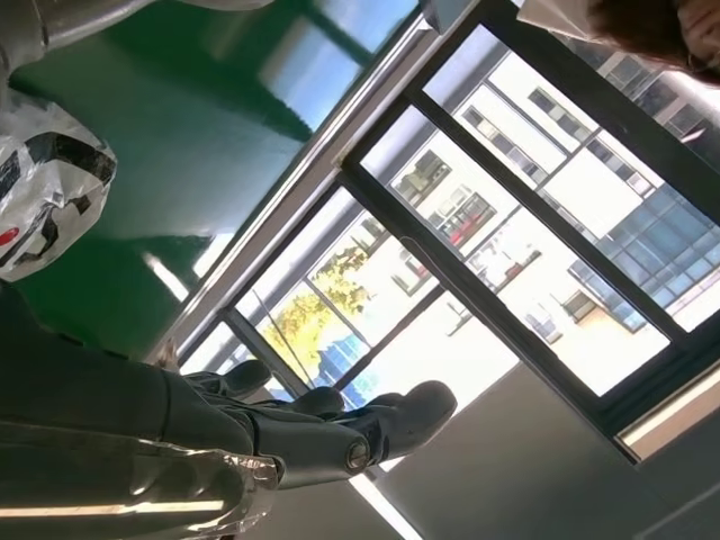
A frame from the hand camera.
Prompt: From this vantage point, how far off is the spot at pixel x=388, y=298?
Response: 11.5 feet

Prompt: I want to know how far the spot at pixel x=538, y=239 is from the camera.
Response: 10.4 feet

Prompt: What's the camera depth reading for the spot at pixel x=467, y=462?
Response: 10.8 feet

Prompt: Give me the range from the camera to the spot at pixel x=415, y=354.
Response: 11.3 feet

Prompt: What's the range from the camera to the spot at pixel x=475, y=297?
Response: 10.6 feet

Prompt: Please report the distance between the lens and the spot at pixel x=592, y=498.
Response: 10.2 feet

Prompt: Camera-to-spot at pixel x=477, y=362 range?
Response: 10.9 feet

